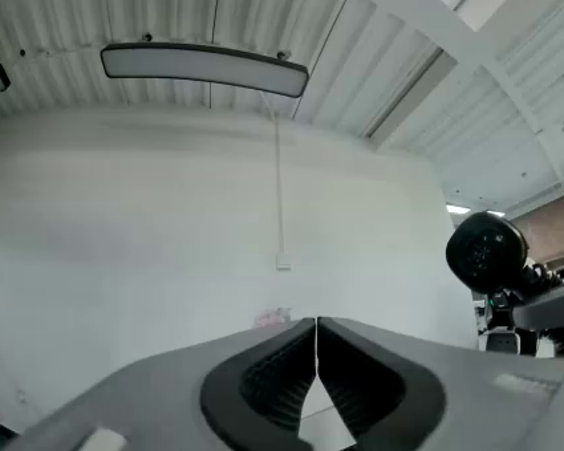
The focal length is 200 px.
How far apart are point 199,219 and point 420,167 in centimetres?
242.0

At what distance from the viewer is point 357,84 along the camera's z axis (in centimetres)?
134.3

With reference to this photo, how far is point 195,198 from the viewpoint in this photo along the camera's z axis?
1252mm

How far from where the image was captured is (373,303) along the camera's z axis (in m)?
1.256

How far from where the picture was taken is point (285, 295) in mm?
1161

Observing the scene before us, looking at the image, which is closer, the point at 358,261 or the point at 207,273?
the point at 207,273

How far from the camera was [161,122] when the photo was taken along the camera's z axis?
54.91 inches

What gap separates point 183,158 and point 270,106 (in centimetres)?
80.5

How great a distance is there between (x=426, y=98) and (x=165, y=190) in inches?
79.94

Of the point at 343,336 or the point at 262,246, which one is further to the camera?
the point at 262,246

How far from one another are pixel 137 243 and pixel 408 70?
225.4cm

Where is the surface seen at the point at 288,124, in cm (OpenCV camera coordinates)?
(3.7, -91.4, 169.3)

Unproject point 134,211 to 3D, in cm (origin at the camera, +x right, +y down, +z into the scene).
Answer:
(-90.4, -8.0, 113.2)

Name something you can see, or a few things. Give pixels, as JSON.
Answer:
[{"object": "hair dryer", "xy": [485, 252]}]

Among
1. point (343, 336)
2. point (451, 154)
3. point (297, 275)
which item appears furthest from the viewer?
point (451, 154)

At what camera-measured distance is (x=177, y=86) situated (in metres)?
1.353

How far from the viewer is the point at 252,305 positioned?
3.608ft

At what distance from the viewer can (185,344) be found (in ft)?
3.113
